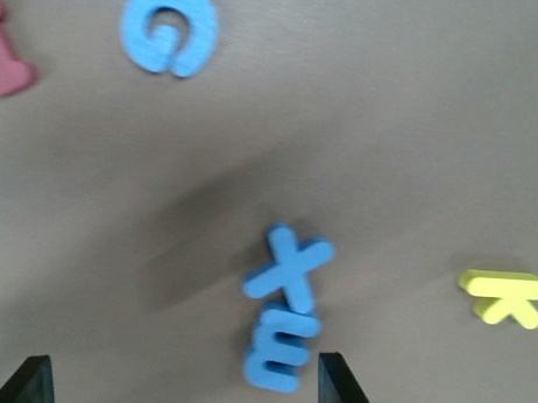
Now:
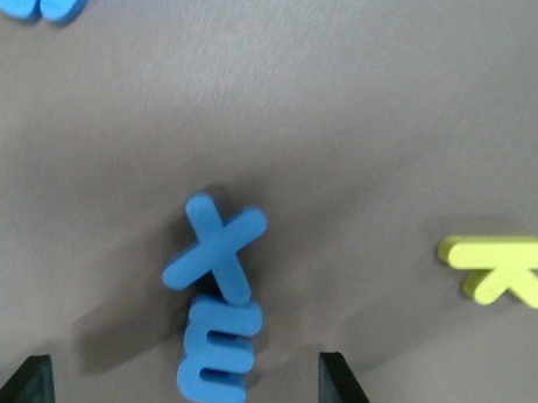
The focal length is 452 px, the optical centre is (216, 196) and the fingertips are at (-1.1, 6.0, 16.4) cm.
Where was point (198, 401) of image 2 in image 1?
[259, 385]
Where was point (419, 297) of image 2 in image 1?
[440, 315]
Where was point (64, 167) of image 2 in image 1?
[174, 194]
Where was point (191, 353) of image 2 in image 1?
[258, 348]
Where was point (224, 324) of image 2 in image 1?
[288, 327]
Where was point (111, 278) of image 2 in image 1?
[198, 285]
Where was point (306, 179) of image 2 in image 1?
[365, 218]
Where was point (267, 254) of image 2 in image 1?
[326, 275]
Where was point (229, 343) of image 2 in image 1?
[290, 342]
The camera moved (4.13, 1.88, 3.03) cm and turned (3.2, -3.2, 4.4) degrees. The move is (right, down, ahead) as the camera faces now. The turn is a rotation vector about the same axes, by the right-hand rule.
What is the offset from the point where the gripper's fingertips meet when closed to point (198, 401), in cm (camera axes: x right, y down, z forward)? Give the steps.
Same point in image 1: (259, 385)
Lens distortion: small
Corrected for the turn = (259, 385) rotated by (-3.2, 3.2, -4.4) degrees = (302, 412)
Parallax in x = 302 - 198 = 104 px
Pixels from centre = 302 - 216 = 86 px
Depth = (focal length * move right - pixels from centre * move ahead) / parallax = (452 * 4.13 - 86 * 3.03) / 104 = (1866.76 - 260.58) / 104 = 1606.18 / 104 = 15.4 cm
Right of the camera = (x - centre x) * depth / focal length = (198 - 216) * 15.4 / 452 = -0.6 cm
Down from the camera = (y - centre y) * depth / focal length = (401 - 196) * 15.4 / 452 = 7.0 cm
Offset = (right, down, depth) - fingertips = (-0.6, 7.0, 15.4) - (-1.1, 6.0, 16.4) = (0.5, 1.0, -1.0) cm
Between the fingers? yes
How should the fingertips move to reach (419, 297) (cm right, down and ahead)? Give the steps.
Same point in image 1: (440, 315)
Lens distortion: small
Corrected for the turn = (440, 315) rotated by (-3.2, 3.2, -4.4) degrees = (486, 327)
Parallax in x = 486 - 419 = 67 px
Pixels from centre = 486 - 216 = 270 px
Depth = (focal length * move right - pixels from centre * move ahead) / parallax = (452 * 4.13 - 270 * 3.03) / 67 = (1866.76 - 818.1) / 67 = 1048.66 / 67 = 15.7 cm
Right of the camera = (x - centre x) * depth / focal length = (419 - 216) * 15.7 / 452 = 7.1 cm
Down from the camera = (y - centre y) * depth / focal length = (297 - 196) * 15.7 / 452 = 3.5 cm
Offset = (right, down, depth) - fingertips = (7.1, 3.5, 15.7) - (-1.1, 6.0, 16.4) = (8.2, -2.5, -0.7) cm
Between the fingers? no
